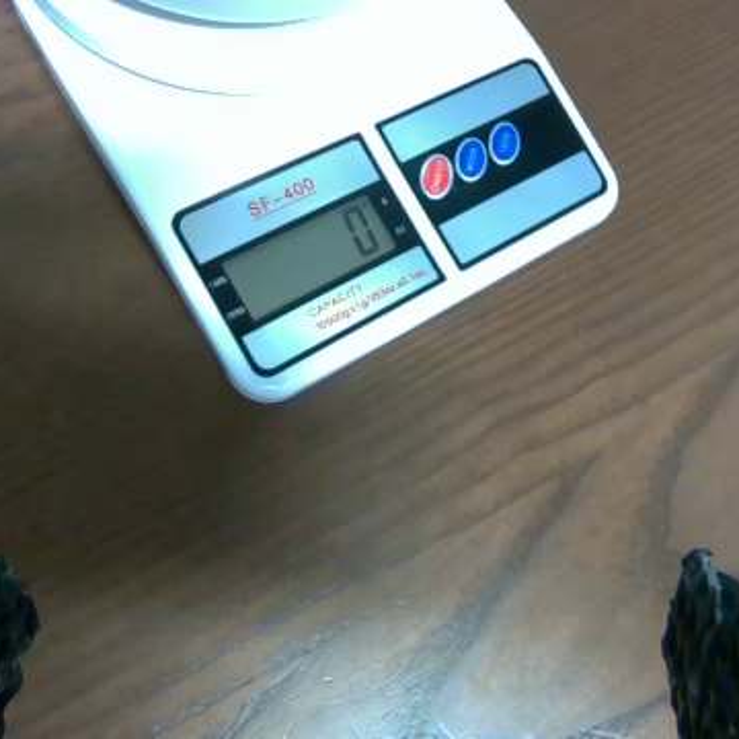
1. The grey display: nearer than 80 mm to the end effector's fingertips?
No
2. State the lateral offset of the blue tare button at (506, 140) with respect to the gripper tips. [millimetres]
52 mm to the right
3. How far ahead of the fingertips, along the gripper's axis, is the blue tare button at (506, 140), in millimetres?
Around 166 mm
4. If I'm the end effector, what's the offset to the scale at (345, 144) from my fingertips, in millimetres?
2 mm to the left, 43 mm up and 151 mm forward
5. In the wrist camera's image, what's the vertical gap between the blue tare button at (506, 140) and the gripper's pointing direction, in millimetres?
43 mm up
